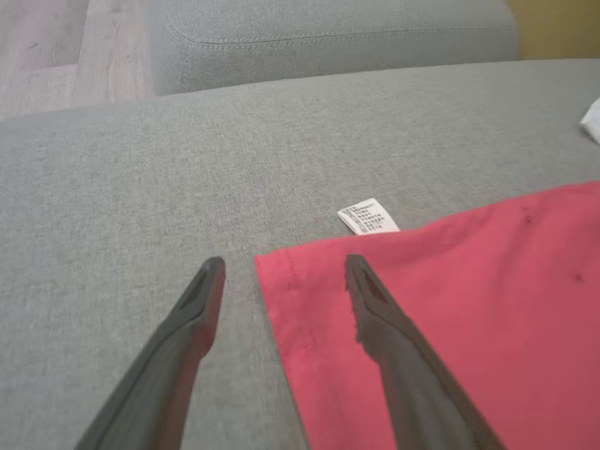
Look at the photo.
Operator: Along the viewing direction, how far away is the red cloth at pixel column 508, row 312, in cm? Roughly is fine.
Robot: Roughly 15cm from the viewpoint.
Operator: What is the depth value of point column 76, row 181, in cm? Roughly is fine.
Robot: About 18cm.
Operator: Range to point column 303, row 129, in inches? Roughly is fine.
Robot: The depth is 9in.
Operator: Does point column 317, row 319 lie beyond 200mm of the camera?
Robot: no
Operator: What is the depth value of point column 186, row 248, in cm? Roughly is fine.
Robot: It's 16cm away.
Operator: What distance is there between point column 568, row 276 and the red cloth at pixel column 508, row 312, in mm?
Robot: Best guess: 46mm.
